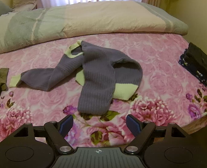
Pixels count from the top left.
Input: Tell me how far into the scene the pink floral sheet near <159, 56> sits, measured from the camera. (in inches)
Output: 26.4 in
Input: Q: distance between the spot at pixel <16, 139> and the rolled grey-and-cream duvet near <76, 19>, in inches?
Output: 36.3 in
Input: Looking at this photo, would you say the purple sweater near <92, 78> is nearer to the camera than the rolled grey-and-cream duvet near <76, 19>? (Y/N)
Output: Y
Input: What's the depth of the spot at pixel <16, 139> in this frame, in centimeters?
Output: 5.0 cm
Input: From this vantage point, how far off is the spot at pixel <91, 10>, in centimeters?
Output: 89.5 cm
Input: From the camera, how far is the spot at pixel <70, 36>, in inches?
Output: 30.2 in
